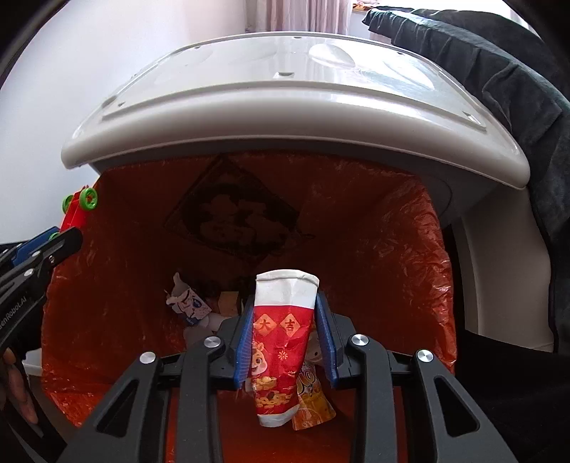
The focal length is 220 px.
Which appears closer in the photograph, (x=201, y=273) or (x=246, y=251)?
(x=246, y=251)

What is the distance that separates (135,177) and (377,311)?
0.290 m

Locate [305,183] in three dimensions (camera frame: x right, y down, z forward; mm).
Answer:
(16, -57, 193)

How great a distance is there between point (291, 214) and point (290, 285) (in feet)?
0.446

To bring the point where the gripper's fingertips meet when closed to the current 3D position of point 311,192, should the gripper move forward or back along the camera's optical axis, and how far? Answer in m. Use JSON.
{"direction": "forward", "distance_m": 0.071}

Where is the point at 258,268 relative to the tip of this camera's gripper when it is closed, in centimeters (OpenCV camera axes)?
(-4.8, -0.3, 21.7)

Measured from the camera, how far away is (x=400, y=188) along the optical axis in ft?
0.561

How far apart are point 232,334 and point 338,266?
182 mm

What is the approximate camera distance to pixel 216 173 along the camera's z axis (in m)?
0.198

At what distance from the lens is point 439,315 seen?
0.384ft

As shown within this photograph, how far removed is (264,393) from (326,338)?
4.2 cm

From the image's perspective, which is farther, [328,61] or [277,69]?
[328,61]

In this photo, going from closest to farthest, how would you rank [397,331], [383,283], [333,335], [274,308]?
1. [333,335]
2. [274,308]
3. [397,331]
4. [383,283]

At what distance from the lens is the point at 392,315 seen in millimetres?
159

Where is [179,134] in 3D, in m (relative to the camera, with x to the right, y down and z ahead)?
(-0.085, -0.089, 0.141)

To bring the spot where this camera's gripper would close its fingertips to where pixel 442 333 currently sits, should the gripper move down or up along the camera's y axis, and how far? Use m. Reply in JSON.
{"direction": "down", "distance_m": 0.022}

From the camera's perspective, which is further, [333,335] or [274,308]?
[274,308]

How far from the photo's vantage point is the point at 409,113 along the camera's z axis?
0.134 meters

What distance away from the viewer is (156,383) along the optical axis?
5.0 cm

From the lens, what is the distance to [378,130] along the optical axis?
131mm

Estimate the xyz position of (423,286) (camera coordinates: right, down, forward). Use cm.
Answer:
(9.9, 2.8, 13.5)

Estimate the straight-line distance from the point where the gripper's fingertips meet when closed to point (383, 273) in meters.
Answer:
0.095

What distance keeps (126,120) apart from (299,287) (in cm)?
21.6

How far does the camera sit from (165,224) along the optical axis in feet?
0.887

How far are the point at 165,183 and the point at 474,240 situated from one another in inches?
19.84

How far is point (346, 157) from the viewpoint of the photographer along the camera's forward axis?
168 mm

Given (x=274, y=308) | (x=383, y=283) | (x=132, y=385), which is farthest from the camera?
(x=383, y=283)
